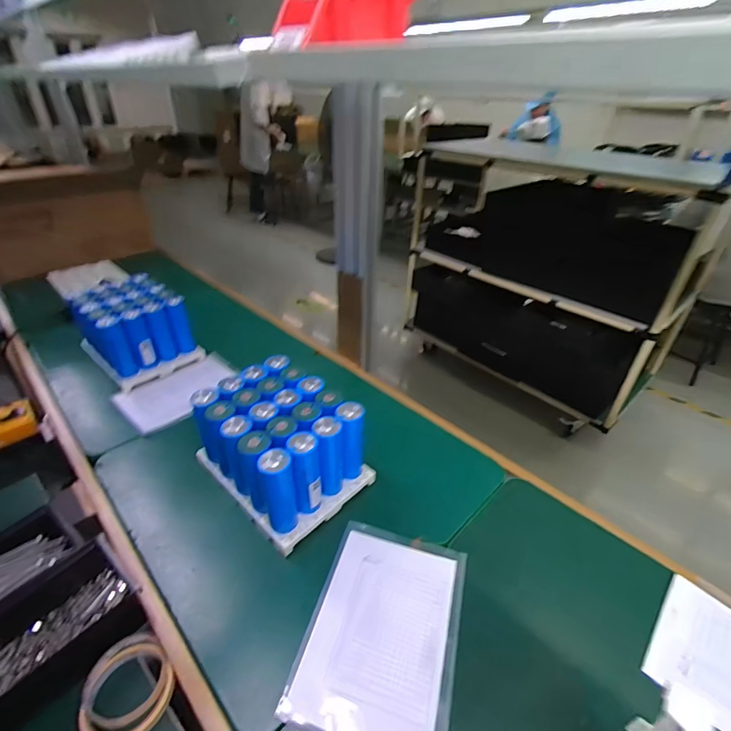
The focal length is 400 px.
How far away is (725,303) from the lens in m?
2.104

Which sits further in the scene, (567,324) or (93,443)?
(567,324)

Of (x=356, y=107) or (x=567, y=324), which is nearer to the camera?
(x=356, y=107)

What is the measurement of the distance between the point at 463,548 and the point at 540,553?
111 mm

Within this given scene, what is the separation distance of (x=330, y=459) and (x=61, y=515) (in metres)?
0.389

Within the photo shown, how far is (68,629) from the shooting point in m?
0.491

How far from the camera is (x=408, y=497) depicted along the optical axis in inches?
25.07

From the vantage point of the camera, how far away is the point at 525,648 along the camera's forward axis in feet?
1.471

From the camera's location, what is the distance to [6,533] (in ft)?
1.736

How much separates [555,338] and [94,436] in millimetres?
1833

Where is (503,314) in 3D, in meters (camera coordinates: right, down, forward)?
(0.717, -0.267, 2.062)

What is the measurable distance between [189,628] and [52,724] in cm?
15.4

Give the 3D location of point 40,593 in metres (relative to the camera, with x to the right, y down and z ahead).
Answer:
(-0.384, 0.269, 0.470)

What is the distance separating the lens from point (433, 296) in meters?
2.275

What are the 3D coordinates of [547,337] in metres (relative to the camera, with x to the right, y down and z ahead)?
(0.882, -0.137, 1.924)

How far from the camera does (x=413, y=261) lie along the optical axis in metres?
2.216

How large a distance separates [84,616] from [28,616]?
0.056 meters

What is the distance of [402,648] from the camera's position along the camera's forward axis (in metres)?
0.448

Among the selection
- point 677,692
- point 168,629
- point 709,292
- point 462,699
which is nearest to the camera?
point 677,692

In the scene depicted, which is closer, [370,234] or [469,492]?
[469,492]

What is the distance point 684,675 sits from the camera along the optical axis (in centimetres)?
43.6

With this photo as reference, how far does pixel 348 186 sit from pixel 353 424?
43.5 cm

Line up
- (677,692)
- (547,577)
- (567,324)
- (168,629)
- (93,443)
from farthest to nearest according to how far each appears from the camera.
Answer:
1. (567,324)
2. (93,443)
3. (547,577)
4. (168,629)
5. (677,692)
